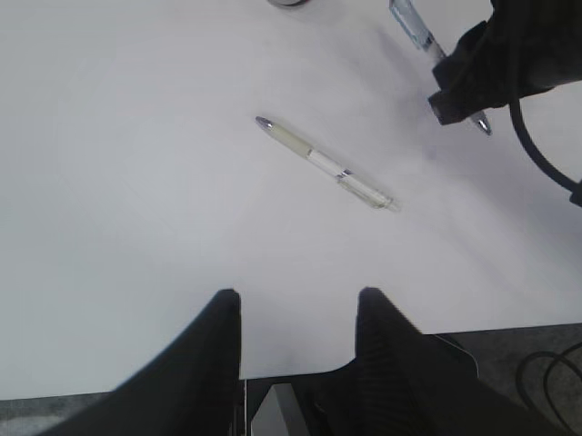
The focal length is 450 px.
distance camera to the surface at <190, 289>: 14.3 inches
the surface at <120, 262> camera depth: 14.1 inches
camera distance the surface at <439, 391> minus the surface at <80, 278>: -11.1 inches
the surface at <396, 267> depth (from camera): 15.4 inches
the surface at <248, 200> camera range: 14.9 inches
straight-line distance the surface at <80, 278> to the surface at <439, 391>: 13.4 inches
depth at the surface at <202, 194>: 14.7 inches
